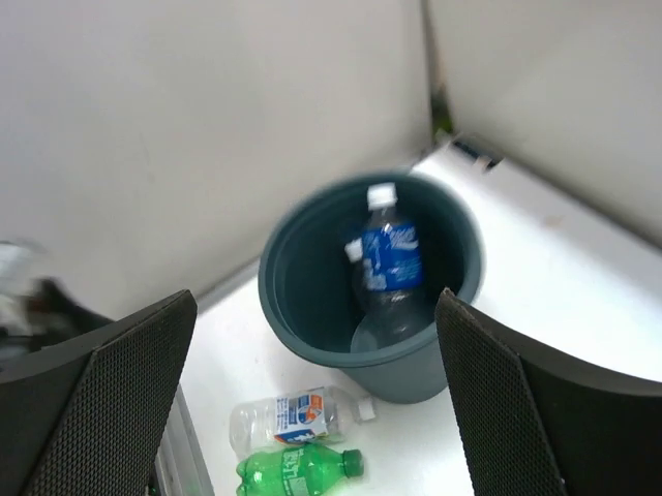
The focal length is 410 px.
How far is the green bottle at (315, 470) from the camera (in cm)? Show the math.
Actual size ≈ 16.5 cm
Edges: (237, 470), (363, 470)
Size in the image = 363 − 237 = 126 px
Depth = focal length × actual size / size in the image = 410 × 16.5 / 126 = 53.7 cm
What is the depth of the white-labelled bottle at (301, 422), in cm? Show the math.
Actual size ≈ 6.2 cm
Edges: (296, 393), (305, 441)
Size in the image = √((305 − 296)² + (441 − 393)²) = 49 px
Depth = focal length × actual size / size in the image = 410 × 6.2 / 49 = 51.9 cm
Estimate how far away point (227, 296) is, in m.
0.766
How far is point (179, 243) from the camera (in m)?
0.741
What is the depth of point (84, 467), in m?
0.084
